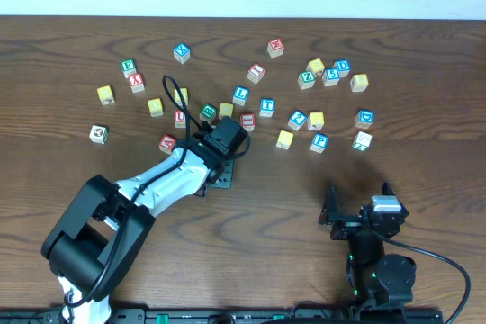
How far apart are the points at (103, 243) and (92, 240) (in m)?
0.01
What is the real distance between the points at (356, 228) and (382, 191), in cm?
11.6
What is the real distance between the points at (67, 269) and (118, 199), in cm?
9.8
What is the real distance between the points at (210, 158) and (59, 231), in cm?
25.7
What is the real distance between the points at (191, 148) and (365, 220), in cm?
32.3
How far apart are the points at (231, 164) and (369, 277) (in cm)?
32.9
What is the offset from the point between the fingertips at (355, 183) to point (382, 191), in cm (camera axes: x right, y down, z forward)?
4.8, 1.5, -0.2
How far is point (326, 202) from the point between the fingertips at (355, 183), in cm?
6.7
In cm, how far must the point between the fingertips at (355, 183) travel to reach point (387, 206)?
7.0
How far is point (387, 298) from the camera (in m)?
0.59
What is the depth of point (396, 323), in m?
0.63
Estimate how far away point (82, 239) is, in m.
0.48
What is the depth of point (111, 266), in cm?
46.1
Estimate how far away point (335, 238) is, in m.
0.74
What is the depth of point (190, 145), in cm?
64.9
